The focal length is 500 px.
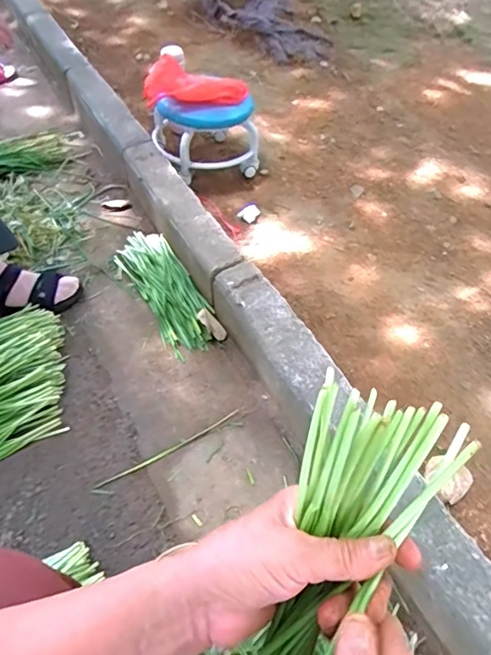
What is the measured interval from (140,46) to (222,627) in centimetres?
193.9

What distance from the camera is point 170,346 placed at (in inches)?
40.69

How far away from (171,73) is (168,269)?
492 millimetres

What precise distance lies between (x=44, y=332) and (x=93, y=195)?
0.51 m

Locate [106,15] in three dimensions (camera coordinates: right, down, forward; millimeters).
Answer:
(-527, -1180, 1950)

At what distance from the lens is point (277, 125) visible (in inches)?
61.84

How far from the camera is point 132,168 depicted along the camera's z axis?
1.27m

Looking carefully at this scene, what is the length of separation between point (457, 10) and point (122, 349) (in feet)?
6.89

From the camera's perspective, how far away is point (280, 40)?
6.097ft

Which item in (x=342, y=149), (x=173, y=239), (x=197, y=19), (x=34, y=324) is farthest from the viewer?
(x=197, y=19)

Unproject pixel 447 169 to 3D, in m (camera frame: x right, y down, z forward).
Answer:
(0.585, -0.455, 1.444)

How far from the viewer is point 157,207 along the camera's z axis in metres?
1.12

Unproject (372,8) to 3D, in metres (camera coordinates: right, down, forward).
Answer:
(0.526, -1.323, 2.096)

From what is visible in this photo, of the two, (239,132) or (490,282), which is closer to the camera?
(490,282)

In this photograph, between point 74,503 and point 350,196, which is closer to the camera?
point 74,503

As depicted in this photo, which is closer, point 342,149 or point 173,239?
point 173,239

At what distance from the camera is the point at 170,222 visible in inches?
43.17

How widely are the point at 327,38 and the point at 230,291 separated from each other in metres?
1.39

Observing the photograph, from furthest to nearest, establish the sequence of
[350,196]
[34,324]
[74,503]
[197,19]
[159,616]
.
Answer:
[197,19]
[350,196]
[34,324]
[74,503]
[159,616]

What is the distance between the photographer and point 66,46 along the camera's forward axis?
1.61 metres

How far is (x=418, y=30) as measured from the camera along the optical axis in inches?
80.45

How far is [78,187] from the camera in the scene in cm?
138.8

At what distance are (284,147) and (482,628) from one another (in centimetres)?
129.0
